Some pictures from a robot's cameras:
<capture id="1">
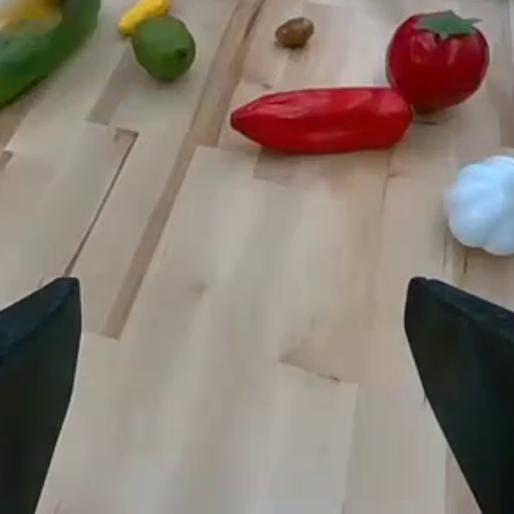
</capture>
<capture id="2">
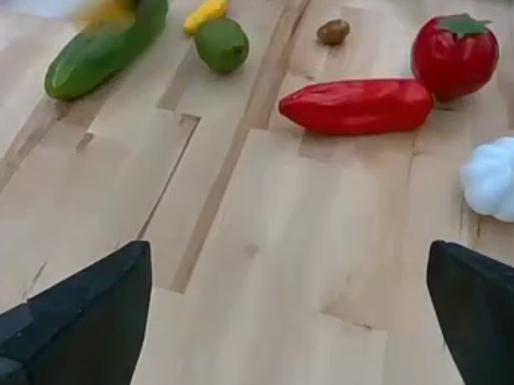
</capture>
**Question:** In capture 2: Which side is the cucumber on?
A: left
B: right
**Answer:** A

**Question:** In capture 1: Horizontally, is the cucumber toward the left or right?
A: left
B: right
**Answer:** A

